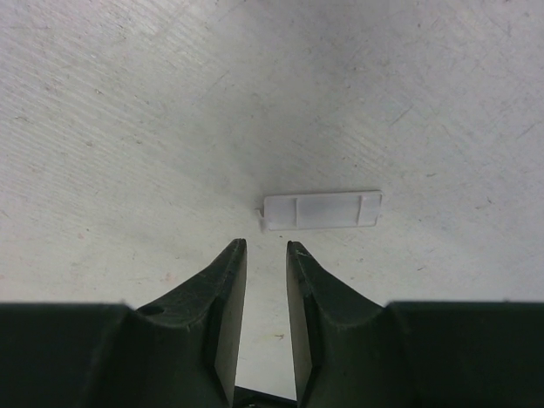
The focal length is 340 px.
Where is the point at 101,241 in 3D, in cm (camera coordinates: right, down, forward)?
(-9.0, 2.0, 18.1)

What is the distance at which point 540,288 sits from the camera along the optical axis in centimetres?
21.8

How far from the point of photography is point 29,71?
11.8 centimetres

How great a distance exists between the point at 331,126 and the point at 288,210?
4.8 cm

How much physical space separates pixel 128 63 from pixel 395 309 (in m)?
0.119

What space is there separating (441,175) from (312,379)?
121 millimetres

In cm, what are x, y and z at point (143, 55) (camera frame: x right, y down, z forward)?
(-4.3, -5.0, 11.5)

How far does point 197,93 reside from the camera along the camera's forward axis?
0.125 metres

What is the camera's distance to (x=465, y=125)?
0.444 ft

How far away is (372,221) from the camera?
173 mm

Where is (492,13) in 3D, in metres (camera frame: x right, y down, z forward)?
(0.070, -0.061, 0.108)

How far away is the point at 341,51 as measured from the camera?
0.378 ft

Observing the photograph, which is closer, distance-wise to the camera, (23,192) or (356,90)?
(356,90)

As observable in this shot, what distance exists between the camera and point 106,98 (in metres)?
0.126

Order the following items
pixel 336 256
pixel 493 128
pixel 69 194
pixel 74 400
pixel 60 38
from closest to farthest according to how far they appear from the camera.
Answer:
pixel 74 400 → pixel 60 38 → pixel 493 128 → pixel 69 194 → pixel 336 256

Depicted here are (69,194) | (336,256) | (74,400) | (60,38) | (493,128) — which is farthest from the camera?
(336,256)

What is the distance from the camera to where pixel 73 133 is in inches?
5.34

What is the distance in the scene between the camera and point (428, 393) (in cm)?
2.9

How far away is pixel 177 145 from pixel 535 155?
6.00 inches

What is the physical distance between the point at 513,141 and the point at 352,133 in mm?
69

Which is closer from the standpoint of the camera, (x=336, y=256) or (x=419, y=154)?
(x=419, y=154)
